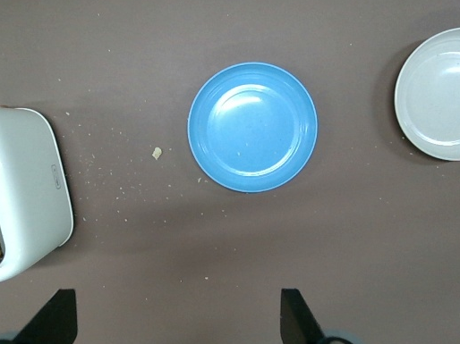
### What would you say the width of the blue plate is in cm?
19.8 centimeters

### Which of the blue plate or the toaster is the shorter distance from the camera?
the toaster

